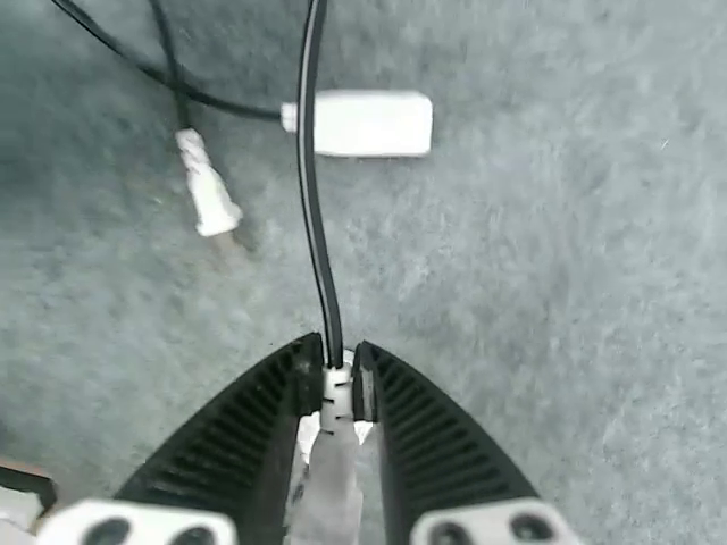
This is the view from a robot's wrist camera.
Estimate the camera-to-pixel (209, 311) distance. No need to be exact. 23 cm or so.
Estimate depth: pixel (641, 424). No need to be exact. Its depth is about 29 cm.
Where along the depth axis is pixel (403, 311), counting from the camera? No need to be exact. Close to 25 cm.
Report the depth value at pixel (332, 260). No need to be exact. Roughly 23 cm.
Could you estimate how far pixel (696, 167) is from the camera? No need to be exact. The camera is 25 cm from pixel (696, 167).
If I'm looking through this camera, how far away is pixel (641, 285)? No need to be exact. Roughly 26 cm from the viewpoint.
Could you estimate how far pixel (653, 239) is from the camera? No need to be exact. It's about 26 cm away.
